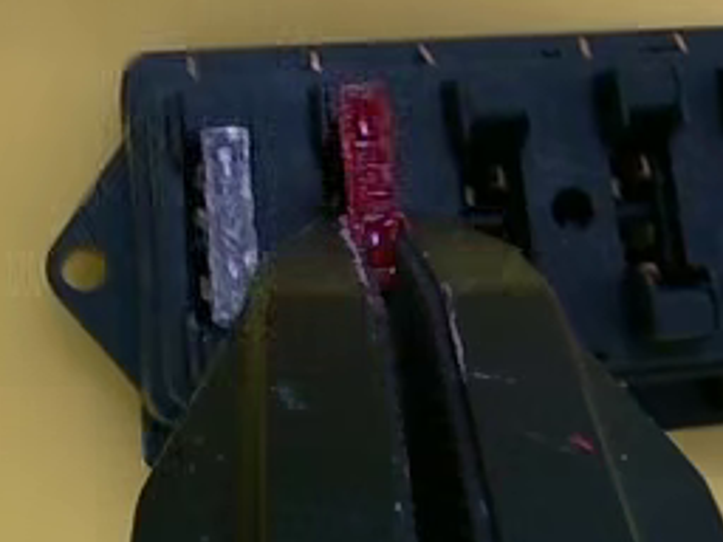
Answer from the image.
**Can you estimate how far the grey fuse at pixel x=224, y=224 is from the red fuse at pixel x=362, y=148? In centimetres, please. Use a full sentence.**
Measured in 3D, the distance from the red fuse at pixel x=362, y=148 to the grey fuse at pixel x=224, y=224 is 1.7 cm.

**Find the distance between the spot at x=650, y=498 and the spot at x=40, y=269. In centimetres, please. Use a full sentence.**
The straight-line distance between the spot at x=650, y=498 and the spot at x=40, y=269 is 8.8 cm.

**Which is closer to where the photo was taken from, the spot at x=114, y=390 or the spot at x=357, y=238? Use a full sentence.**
Comparing the spot at x=114, y=390 and the spot at x=357, y=238, the smaller distance from the camera belongs to the spot at x=357, y=238.

